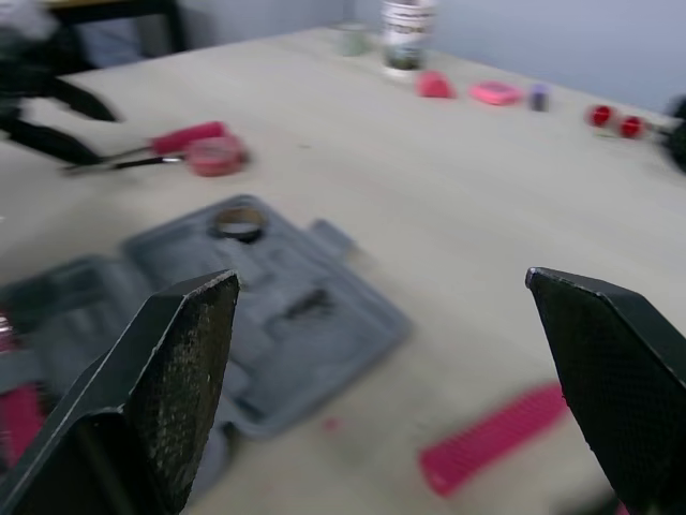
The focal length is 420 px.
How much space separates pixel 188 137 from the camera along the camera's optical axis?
444mm

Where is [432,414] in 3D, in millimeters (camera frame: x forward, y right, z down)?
(238, 49, 85)

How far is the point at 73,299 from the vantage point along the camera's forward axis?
28.8 cm

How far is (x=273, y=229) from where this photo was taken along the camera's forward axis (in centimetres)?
34.1

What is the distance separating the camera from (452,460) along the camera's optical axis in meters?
0.209

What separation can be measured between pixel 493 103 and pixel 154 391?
0.605 metres

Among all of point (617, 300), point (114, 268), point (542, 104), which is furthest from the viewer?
point (542, 104)

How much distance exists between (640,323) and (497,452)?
0.569 feet

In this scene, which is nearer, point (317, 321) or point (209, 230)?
point (317, 321)

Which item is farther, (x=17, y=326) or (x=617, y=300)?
(x=17, y=326)

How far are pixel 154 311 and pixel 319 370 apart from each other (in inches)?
7.18

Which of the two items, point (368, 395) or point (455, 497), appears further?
point (368, 395)

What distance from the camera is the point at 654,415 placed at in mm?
62

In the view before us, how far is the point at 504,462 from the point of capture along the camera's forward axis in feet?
0.700

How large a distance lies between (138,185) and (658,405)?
44.5 cm

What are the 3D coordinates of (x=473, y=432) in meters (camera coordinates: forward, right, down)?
(0.219, 0.066, 0.087)

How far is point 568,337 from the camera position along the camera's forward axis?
0.085 metres

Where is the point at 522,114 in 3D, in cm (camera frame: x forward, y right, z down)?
(56.1, 23.7, -20.0)

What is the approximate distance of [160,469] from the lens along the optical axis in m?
0.061

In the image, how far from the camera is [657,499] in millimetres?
62

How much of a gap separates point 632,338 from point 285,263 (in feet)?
0.859

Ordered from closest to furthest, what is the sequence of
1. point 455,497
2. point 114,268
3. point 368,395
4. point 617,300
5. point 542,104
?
point 617,300 → point 455,497 → point 368,395 → point 114,268 → point 542,104

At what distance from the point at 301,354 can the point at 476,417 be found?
0.106m
